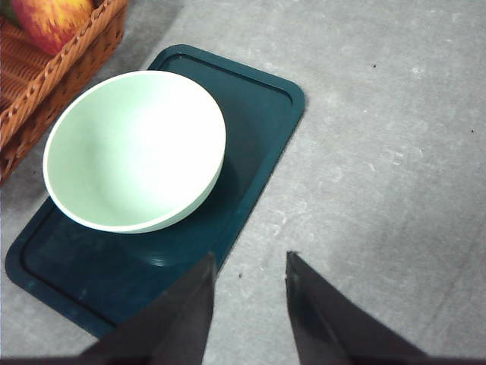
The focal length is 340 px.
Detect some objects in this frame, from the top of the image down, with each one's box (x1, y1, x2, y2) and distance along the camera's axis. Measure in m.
brown wicker basket: [0, 0, 128, 185], 0.280 m
dark green tray: [5, 45, 305, 337], 0.272 m
light green bowl: [43, 71, 226, 233], 0.309 m

